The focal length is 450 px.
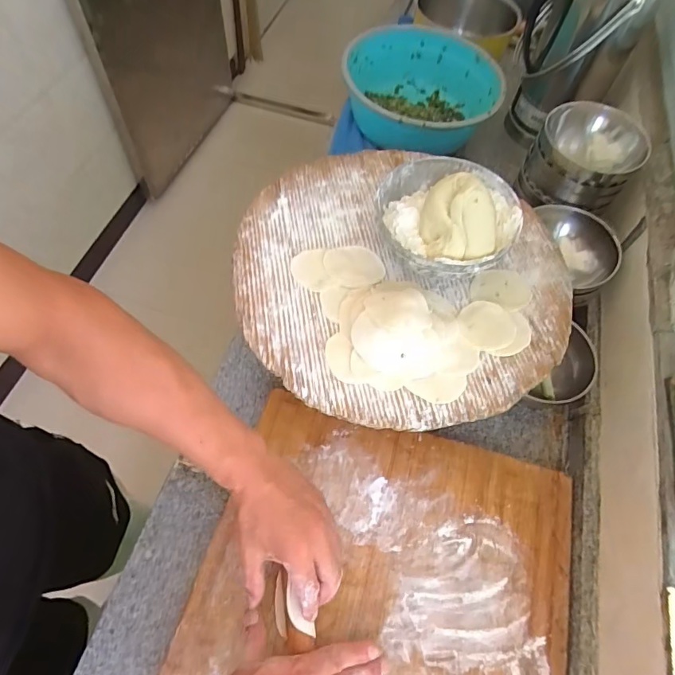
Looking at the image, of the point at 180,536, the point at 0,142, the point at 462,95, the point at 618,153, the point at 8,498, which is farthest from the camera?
the point at 0,142

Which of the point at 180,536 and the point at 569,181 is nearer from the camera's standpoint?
the point at 180,536

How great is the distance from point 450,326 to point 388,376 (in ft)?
0.323

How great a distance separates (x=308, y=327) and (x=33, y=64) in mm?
1211

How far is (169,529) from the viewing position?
1.724 ft

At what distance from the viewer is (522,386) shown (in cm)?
50.0

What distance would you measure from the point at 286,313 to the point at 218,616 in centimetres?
33.1

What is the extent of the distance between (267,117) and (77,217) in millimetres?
893

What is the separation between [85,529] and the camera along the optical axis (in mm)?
636

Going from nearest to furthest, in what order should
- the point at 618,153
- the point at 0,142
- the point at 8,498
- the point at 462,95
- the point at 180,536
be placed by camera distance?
the point at 8,498 → the point at 180,536 → the point at 618,153 → the point at 462,95 → the point at 0,142

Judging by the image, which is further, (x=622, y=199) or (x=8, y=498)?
(x=622, y=199)

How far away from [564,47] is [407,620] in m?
0.860

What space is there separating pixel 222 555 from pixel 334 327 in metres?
0.280

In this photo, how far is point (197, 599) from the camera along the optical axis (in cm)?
47.0

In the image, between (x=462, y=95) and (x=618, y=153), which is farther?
(x=462, y=95)

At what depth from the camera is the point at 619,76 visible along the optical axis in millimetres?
773

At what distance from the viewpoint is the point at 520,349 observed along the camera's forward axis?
0.521 meters

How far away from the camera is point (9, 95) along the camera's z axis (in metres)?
1.195

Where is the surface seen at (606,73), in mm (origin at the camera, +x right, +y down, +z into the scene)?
(449, -440, 752)

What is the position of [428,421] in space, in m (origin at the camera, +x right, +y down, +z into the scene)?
(0.097, 0.089, 0.477)

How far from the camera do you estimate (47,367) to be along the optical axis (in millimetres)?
355

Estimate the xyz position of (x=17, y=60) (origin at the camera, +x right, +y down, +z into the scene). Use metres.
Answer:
(-0.813, -0.702, 1.144)

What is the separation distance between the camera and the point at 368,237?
0.591 meters
